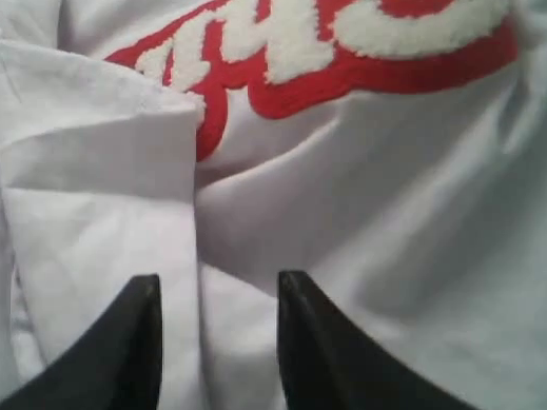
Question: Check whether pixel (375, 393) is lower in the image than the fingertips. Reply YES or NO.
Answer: YES

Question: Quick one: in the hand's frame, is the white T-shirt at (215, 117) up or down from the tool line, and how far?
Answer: Up by 0.027 m

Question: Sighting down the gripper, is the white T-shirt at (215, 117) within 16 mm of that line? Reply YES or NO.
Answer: NO

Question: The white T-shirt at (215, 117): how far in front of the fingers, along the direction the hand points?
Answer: Approx. 0.086 m

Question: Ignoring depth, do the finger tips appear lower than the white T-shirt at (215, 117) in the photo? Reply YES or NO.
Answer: YES

